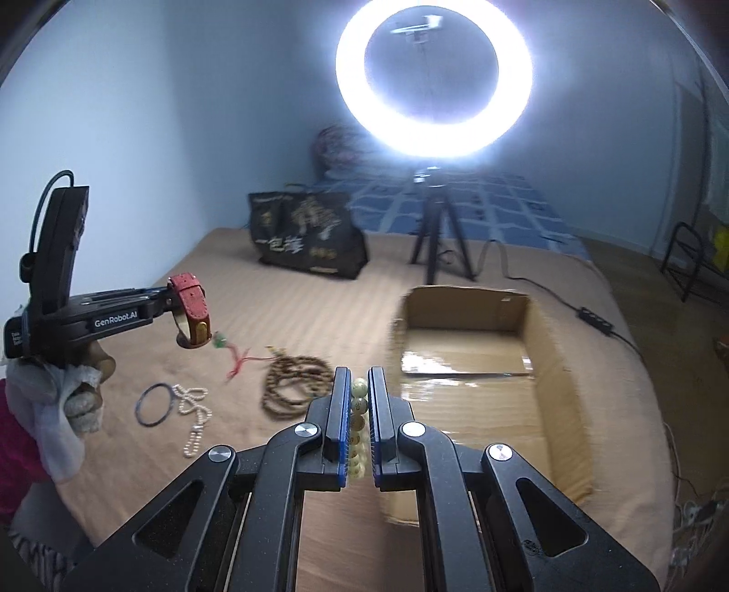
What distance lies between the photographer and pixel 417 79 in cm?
27.5

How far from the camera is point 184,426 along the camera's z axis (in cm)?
26.3

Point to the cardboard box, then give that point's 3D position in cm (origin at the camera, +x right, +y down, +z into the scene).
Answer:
(474, 391), at (12.5, 9.6, 27.3)

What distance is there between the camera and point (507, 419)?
240mm

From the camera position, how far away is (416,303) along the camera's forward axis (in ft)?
1.116

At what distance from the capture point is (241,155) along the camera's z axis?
0.743m

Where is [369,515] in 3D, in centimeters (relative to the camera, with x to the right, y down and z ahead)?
(0.9, 18.0, 18.8)

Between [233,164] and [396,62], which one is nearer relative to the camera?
[396,62]

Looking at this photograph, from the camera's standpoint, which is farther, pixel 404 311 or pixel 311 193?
pixel 311 193

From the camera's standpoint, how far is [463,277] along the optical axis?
46.4cm

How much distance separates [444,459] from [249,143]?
972mm

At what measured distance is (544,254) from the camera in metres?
0.508

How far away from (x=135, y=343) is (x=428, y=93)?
1.996 feet

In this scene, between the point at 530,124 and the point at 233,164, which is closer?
the point at 233,164

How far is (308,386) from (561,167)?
1728mm

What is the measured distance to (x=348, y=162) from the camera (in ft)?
3.584

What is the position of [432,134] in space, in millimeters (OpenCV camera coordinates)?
(97, -222, 313)

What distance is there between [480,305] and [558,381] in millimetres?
140

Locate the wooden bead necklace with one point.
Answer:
(292, 382)
